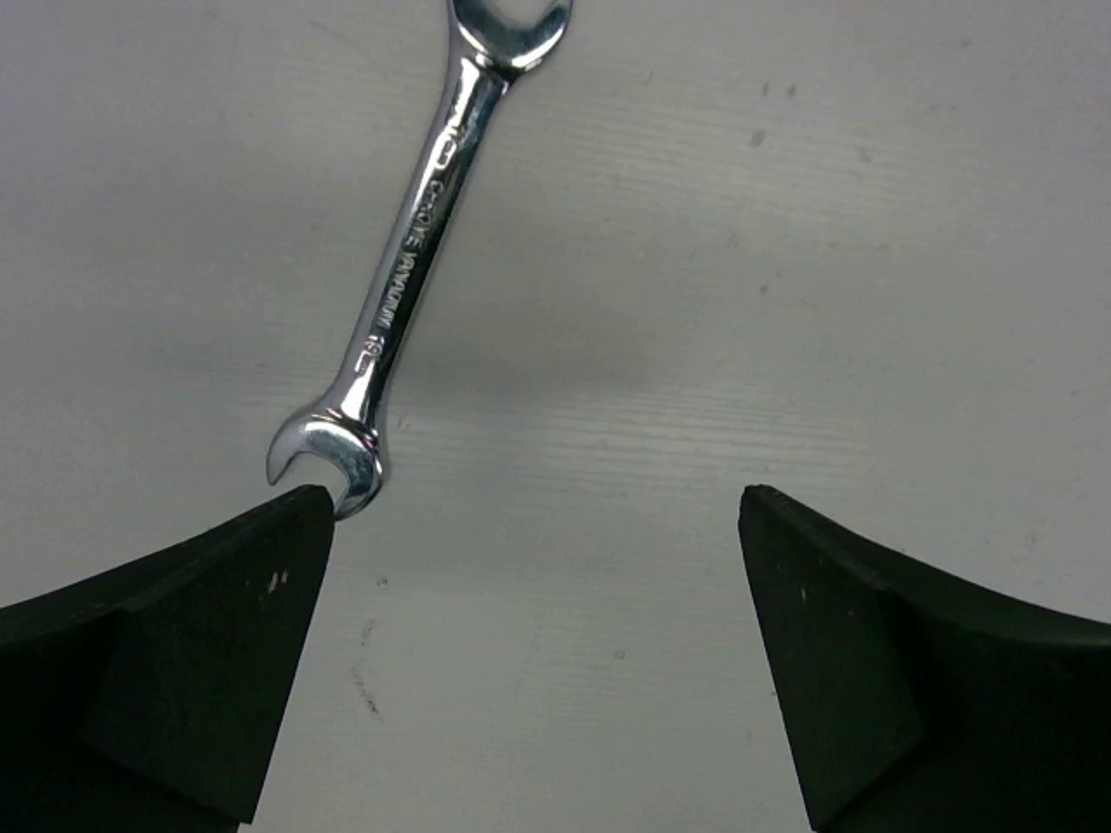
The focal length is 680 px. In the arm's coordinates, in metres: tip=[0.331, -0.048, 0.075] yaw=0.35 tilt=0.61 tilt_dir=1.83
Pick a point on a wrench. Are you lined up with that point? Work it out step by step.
Wrench: at (492, 51)
Going straight down, the gripper lands at: (528, 411)
Error right in the image ≈ -0.008 m
Error up in the image ≈ 0.106 m
Image right, in the arm's axes = (cos(yaw), sin(yaw)) = (cos(0.35), sin(0.35)) = (0.939, 0.343)
Image up, in the arm's axes = (-sin(yaw), cos(yaw)) = (-0.343, 0.939)
Move = error right × image right + error up × image up = -0.008 × (0.939, 0.343) + 0.106 × (-0.343, 0.939) = (-0.044, 0.097) m
Goal = tip + move = (0.331, -0.048) + (-0.044, 0.097) = (0.287, 0.049) m
Length of the move = √((-0.044)² + 0.097²) = 0.107 m
Lined up (within 0.02 m)? 0.107 ≥ 0.02, so no
